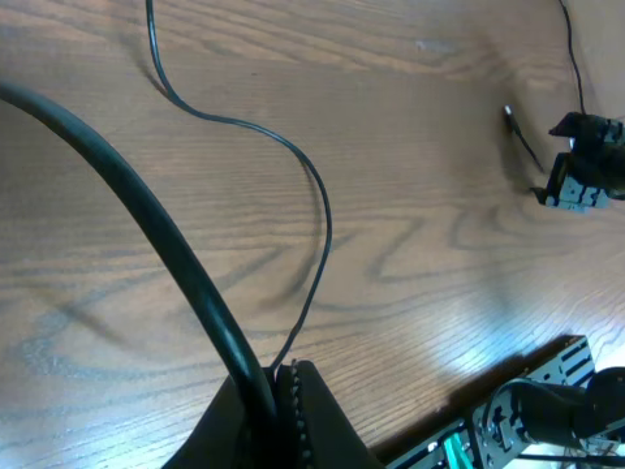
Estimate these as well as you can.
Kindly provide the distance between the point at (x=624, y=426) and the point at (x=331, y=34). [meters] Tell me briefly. The point at (x=624, y=426) and the point at (x=331, y=34) are 0.474 m apart.
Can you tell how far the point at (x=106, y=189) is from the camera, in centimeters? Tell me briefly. From the lens, the point at (x=106, y=189) is about 29.3 cm away.
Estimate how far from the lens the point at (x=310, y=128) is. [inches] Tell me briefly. The estimated depth of the point at (x=310, y=128) from the camera is 16.6 in.
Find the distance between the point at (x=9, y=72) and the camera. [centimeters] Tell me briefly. The point at (x=9, y=72) lies at roughly 26.8 cm from the camera.
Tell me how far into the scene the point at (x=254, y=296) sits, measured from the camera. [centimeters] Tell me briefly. The point at (x=254, y=296) is at a depth of 35.1 cm.
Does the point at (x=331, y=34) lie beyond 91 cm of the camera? No
